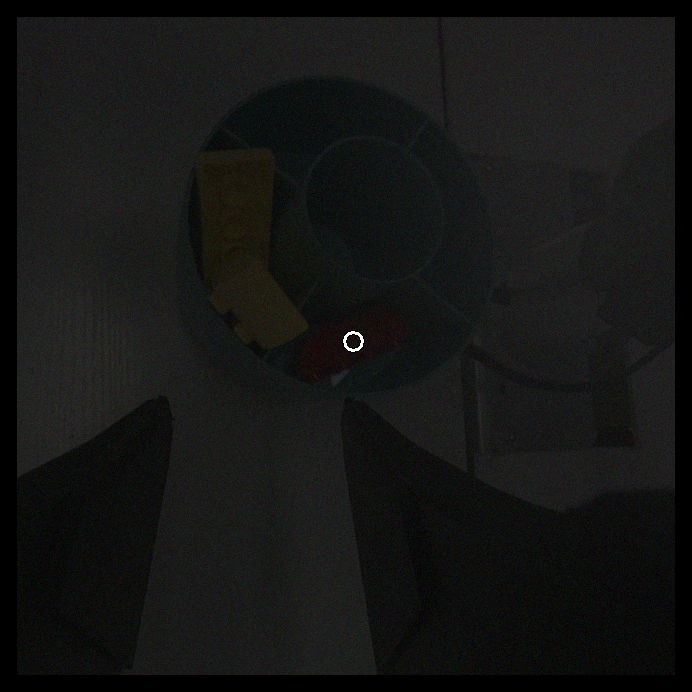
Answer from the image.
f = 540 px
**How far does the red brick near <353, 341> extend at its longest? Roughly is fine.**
6 cm

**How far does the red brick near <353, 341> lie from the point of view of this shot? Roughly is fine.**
27 cm

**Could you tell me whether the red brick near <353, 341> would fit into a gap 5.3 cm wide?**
Yes

